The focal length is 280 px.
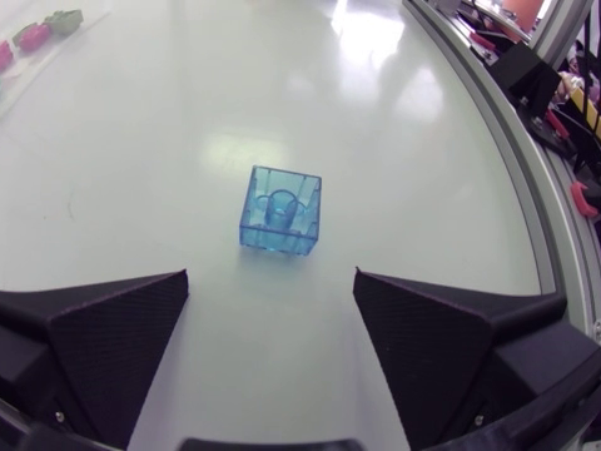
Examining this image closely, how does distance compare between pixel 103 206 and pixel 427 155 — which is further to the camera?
pixel 427 155

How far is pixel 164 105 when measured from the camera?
0.537 feet

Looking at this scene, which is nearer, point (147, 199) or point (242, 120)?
point (147, 199)

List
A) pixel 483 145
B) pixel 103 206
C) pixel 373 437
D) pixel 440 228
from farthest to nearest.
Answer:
pixel 483 145 > pixel 440 228 > pixel 103 206 > pixel 373 437

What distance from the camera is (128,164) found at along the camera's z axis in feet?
0.454

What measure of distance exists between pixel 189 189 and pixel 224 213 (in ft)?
0.078

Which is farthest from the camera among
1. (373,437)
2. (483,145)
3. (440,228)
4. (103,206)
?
(483,145)

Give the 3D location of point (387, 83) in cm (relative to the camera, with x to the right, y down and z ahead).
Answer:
(8.2, -12.6, 22.5)

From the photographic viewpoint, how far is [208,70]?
0.189 meters

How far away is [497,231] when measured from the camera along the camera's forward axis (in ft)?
0.560

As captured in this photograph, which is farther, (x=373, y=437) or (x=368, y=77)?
(x=368, y=77)

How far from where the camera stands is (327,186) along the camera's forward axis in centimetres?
15.7

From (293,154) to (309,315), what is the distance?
0.299 feet

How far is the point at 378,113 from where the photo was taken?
0.654 ft

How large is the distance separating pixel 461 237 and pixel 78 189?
233 mm

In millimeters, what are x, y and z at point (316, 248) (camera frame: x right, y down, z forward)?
(8, 11, 139)

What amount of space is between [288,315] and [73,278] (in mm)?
106

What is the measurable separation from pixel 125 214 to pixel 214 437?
0.377ft

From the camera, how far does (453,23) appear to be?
0.980ft

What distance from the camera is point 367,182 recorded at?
0.540 ft

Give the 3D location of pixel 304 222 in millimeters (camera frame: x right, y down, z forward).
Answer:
(2, -1, 131)

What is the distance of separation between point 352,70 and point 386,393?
0.242 meters

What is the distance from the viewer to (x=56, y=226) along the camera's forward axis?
0.112m
